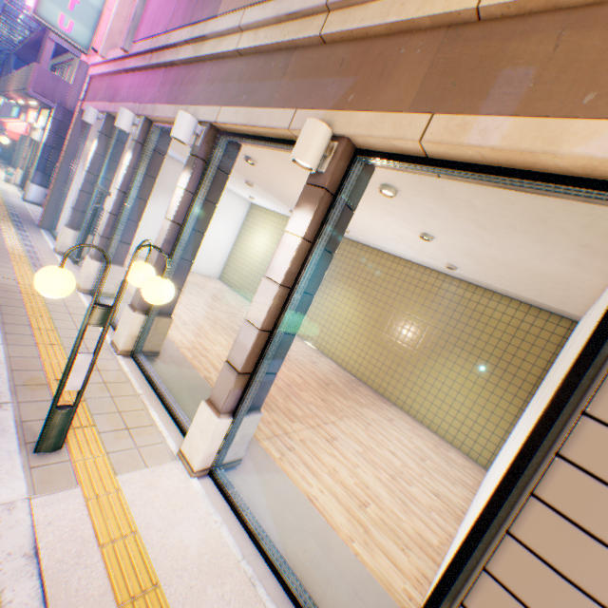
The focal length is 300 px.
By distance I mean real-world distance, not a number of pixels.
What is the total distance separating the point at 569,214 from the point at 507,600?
3.16 m

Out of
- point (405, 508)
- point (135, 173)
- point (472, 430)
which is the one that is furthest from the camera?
point (472, 430)

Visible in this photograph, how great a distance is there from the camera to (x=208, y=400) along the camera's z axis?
3.77 meters

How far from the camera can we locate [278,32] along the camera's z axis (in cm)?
396

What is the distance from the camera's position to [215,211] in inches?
582

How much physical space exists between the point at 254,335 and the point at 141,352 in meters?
3.35

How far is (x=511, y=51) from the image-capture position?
7.61ft

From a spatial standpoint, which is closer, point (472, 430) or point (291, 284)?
point (291, 284)

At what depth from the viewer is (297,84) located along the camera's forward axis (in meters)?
3.75

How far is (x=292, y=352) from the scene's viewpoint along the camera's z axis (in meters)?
10.1

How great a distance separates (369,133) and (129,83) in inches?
310

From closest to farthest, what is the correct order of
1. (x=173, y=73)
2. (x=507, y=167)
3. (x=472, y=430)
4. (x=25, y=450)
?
(x=507, y=167)
(x=25, y=450)
(x=173, y=73)
(x=472, y=430)

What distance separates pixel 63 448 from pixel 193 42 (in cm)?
661

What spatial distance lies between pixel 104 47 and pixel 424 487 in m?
13.4

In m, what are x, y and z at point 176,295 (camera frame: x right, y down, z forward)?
(-2.42, -0.15, 5.75)

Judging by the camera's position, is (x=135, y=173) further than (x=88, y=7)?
No

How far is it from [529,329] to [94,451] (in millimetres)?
9485

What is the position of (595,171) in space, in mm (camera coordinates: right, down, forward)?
(1917, -873, 2002)

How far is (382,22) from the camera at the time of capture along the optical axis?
117 inches

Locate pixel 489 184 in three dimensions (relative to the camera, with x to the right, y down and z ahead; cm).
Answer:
(170, -109, 278)

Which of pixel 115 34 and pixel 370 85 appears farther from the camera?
pixel 115 34

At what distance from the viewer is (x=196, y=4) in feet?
18.0

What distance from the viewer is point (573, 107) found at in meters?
2.02
